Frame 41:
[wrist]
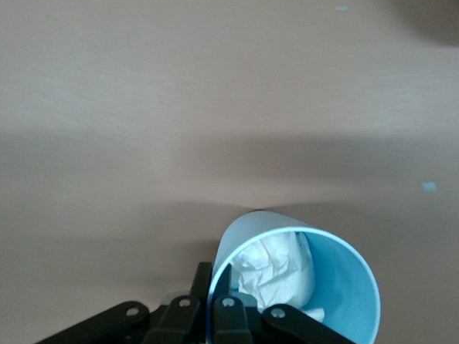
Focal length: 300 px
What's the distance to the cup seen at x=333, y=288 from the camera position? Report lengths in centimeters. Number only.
16.3
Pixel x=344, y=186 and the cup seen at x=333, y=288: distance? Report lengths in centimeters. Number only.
7.2
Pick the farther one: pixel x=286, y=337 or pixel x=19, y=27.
pixel x=19, y=27
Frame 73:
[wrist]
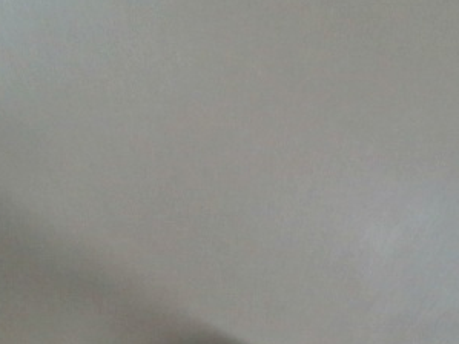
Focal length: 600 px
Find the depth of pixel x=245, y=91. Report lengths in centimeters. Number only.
31.6
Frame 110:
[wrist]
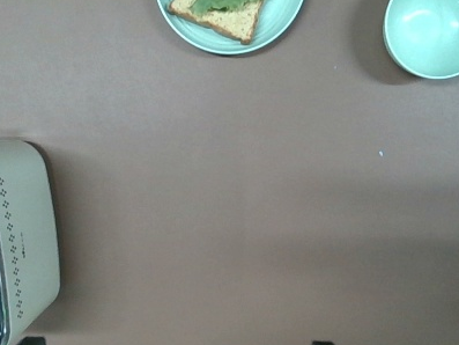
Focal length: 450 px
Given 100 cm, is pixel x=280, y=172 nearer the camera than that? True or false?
True
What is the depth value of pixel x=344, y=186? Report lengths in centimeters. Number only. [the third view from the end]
20.5
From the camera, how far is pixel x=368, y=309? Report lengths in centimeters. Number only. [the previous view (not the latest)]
31.6
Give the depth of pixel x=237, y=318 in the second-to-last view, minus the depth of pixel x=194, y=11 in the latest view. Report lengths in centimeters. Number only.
-27.1
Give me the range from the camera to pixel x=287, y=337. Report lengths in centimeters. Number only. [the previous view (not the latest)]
31.3
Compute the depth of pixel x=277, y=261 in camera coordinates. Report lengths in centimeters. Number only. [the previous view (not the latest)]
31.4
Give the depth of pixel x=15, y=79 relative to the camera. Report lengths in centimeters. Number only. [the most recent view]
62.1
